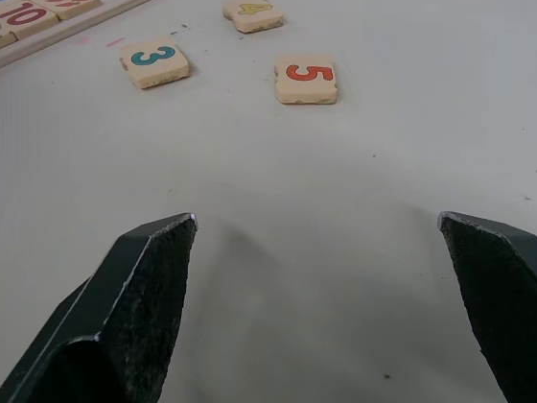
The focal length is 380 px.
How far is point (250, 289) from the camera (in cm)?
10.7
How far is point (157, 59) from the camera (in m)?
0.183
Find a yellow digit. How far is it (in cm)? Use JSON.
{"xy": [248, 9], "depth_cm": 21.6}
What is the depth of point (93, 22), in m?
0.217
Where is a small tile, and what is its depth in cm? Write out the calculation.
Pixel: (152, 63)
Opposite edges: (125, 70), (183, 55)
Span in pixels = √((183 - 125)² + (70 - 55)²) = 60 px
Physical span ≈ 2.8 cm
Distance = focal length · physical span / span in pixels = 380 · 2.8 / 60 = 17.7 cm
